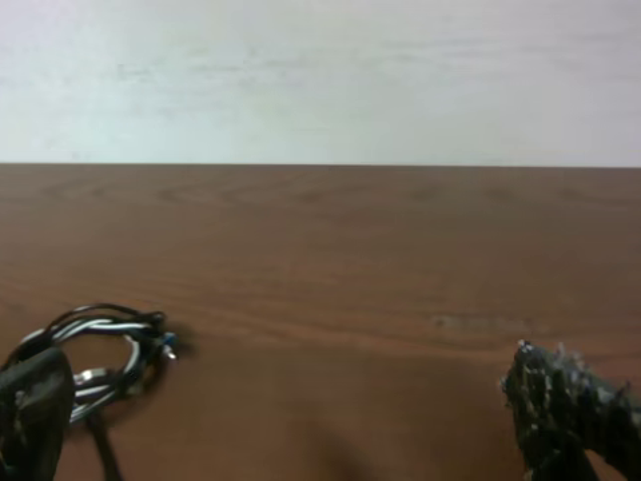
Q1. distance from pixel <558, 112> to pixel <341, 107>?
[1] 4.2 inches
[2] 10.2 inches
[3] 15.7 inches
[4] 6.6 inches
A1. 2

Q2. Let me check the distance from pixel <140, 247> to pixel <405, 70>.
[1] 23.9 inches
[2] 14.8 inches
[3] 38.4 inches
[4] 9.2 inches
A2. 2

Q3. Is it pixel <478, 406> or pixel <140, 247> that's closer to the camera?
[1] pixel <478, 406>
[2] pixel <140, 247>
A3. 1

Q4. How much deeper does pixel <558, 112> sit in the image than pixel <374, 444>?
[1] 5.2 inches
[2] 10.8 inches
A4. 2

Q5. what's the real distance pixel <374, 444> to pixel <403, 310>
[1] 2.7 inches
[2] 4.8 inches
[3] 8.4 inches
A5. 2

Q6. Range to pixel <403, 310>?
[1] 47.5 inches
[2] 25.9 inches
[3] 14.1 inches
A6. 3

